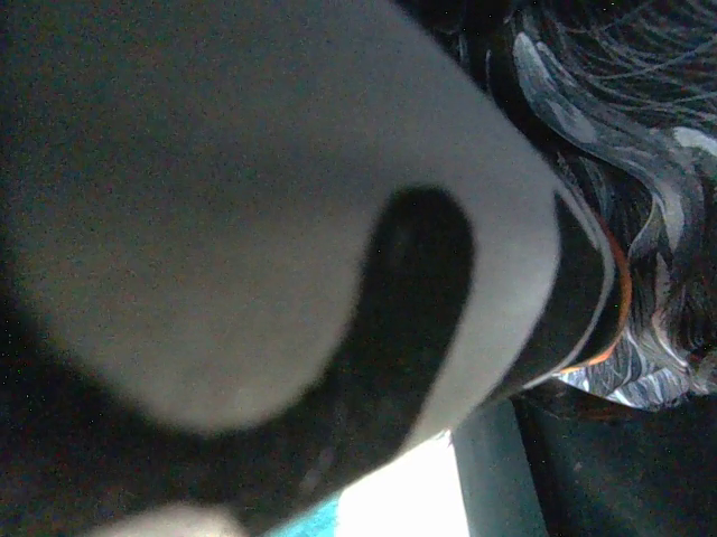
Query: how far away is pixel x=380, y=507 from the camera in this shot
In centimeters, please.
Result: Approx. 34.7 cm.
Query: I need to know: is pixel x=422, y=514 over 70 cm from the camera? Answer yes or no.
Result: No.
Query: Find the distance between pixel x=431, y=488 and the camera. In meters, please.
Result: Approx. 0.329 m.
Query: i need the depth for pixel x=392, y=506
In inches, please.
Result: Approx. 13.5 in.
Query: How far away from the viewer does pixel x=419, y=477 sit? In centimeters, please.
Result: Approx. 33.4 cm.
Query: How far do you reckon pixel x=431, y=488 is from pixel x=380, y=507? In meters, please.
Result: Approx. 0.048 m.
